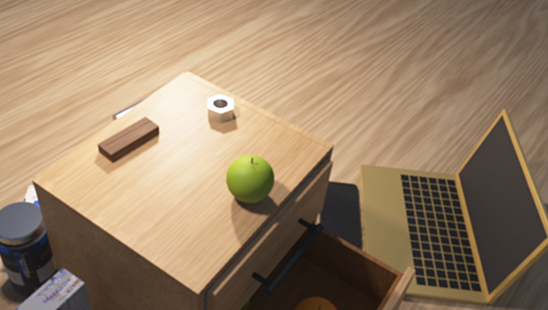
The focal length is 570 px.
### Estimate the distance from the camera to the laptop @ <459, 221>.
1102 mm

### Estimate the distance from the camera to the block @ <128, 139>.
793 mm

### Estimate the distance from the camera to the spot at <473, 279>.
1009 mm

